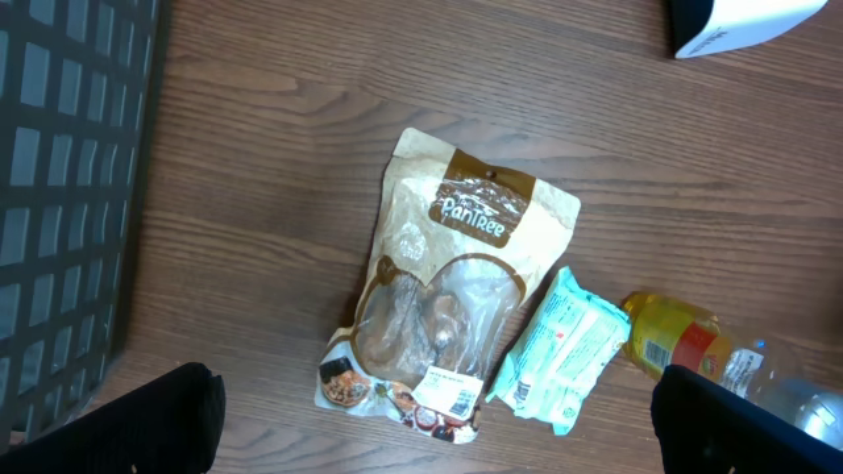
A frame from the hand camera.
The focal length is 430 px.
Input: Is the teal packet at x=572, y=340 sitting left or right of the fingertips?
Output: Right
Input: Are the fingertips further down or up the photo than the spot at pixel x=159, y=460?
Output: Up
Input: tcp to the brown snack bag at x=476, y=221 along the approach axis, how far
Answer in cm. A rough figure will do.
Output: 24 cm
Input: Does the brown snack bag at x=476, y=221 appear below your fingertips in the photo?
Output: No
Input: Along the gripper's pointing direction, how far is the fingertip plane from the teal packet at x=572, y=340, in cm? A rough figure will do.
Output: 20 cm
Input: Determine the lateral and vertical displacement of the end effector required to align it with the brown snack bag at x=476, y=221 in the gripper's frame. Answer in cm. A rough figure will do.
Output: 4 cm right, 6 cm down
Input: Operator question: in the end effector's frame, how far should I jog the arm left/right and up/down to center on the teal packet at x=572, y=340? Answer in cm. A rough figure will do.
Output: 12 cm right, 15 cm down
